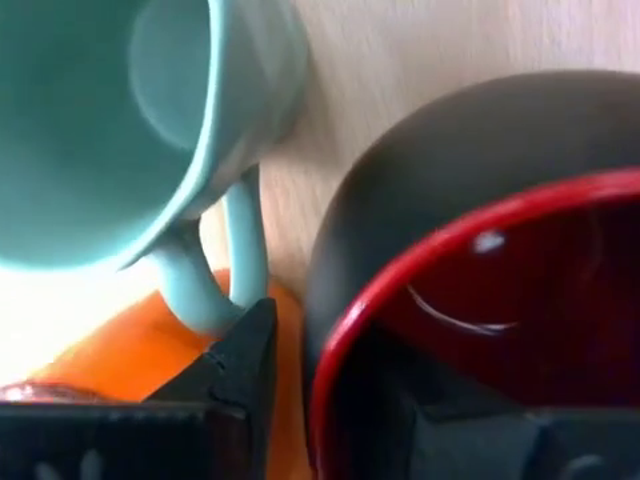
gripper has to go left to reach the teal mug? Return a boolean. True
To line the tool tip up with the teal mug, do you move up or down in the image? Up
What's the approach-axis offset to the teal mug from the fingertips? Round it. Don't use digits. Five centimetres
